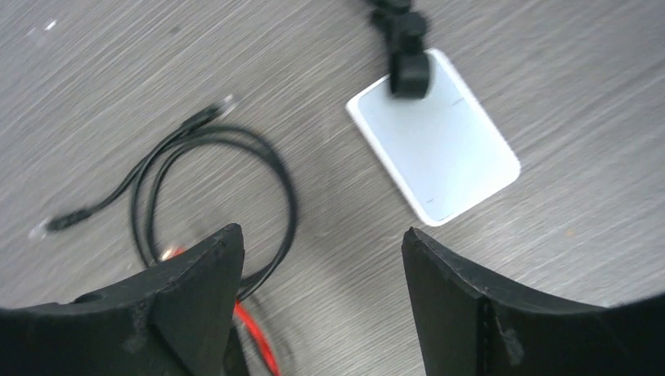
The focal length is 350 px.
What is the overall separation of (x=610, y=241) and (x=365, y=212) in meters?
0.165

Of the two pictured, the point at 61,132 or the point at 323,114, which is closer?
the point at 323,114

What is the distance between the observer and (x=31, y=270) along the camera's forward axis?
299mm

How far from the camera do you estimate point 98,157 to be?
29.1 centimetres

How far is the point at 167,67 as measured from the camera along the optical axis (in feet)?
0.931

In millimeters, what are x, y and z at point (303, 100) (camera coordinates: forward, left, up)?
(267, 21, 65)

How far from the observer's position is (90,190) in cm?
29.2

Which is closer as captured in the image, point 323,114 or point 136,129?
point 323,114

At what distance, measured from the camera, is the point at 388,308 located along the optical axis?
0.255 meters

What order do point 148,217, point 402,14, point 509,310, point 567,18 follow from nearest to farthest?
1. point 509,310
2. point 402,14
3. point 567,18
4. point 148,217

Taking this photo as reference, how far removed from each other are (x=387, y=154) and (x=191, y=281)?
16.6 cm

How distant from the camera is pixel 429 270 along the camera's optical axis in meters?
0.114

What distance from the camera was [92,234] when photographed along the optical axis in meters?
0.291

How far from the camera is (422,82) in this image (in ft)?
0.711

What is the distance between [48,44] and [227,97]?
17.6cm

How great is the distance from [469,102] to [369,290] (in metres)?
0.146

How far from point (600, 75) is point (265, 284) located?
277mm

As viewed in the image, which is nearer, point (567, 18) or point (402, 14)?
point (402, 14)

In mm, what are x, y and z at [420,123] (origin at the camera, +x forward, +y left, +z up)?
(231, -58, 42)

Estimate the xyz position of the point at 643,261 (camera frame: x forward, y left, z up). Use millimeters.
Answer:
(232, -205, -48)

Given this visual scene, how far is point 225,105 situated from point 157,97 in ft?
0.204

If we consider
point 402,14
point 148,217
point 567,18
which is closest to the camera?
point 402,14

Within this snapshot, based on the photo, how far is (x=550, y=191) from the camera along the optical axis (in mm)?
241
